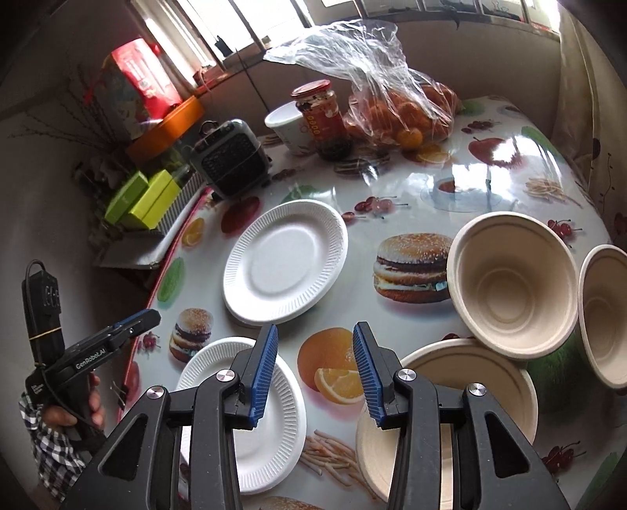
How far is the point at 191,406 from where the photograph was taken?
0.194ft

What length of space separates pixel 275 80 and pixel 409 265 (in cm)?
60.6

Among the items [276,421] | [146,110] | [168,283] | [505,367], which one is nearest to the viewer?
[505,367]

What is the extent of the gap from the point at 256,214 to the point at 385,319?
268 mm

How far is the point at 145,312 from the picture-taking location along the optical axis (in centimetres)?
20.5

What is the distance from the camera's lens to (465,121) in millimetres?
324

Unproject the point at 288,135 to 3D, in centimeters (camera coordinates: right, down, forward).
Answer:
(-4.5, -24.1, 39.4)

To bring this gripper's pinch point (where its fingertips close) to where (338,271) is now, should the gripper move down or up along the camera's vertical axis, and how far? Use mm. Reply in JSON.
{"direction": "up", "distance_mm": 31}

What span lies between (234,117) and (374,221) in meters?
0.614

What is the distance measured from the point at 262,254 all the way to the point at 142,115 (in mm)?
616

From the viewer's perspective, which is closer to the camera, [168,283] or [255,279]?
[255,279]

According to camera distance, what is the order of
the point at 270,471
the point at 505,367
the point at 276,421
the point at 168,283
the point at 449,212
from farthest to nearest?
the point at 168,283 > the point at 449,212 > the point at 276,421 > the point at 270,471 > the point at 505,367

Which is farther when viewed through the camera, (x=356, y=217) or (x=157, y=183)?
(x=157, y=183)

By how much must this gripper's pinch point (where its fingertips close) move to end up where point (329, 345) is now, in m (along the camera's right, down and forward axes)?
(0.015, 0.039, 0.095)

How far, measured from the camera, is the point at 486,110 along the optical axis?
310 millimetres

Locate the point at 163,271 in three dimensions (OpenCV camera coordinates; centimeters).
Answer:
(-30.3, 0.9, 42.5)

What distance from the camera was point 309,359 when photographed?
0.223m

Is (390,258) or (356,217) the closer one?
(390,258)

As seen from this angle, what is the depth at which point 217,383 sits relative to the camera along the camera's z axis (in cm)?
6.9

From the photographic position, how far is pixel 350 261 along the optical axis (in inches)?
10.45

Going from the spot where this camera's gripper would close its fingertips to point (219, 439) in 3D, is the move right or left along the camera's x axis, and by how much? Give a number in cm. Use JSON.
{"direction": "left", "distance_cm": 2.4}

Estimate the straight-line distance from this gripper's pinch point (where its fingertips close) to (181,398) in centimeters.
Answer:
8.1

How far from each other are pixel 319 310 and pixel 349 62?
1.284 ft

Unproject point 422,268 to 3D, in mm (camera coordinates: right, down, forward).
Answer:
(111, 1, 227)

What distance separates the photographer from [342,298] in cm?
24.6

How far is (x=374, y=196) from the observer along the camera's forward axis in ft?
1.002

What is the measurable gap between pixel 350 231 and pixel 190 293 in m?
0.263
